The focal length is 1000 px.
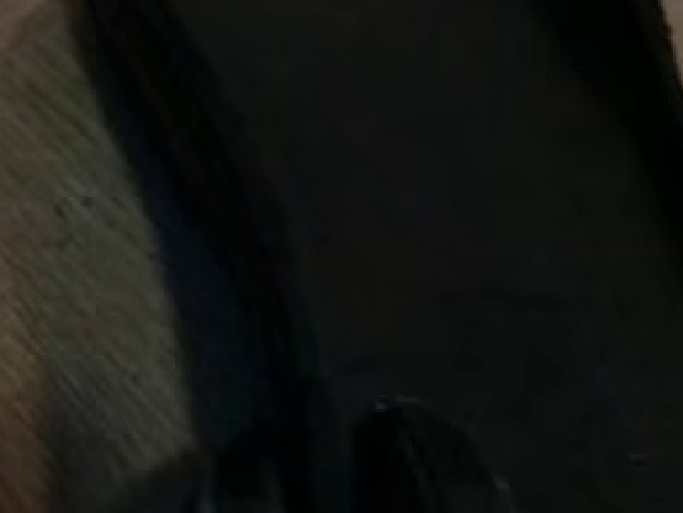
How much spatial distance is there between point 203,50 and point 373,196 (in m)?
0.03

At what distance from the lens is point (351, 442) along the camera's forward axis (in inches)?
3.69

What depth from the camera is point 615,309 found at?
14.6cm

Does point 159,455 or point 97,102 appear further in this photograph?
point 97,102

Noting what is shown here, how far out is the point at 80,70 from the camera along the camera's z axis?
0.448 ft

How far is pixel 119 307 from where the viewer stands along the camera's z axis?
11.7 cm

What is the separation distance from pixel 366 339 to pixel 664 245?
59 millimetres

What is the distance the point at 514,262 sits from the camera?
0.14 m

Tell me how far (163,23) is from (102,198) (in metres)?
0.03

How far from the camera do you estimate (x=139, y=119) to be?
0.430ft

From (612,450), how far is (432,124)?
0.175 feet

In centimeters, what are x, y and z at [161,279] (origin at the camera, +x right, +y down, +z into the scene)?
(-2.2, 0.3, 12.1)

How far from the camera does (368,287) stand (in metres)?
0.12

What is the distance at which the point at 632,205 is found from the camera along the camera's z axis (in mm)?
152

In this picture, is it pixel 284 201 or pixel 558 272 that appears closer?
pixel 284 201

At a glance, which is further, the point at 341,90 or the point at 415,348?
the point at 341,90

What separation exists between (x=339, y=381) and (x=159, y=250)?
3.3 cm

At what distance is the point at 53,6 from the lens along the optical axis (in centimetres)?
15.5

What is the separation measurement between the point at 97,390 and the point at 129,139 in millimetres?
36

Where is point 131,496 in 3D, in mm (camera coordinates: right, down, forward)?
(-23, 26, 107)

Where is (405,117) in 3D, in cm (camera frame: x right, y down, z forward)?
(0.9, -2.0, 14.6)
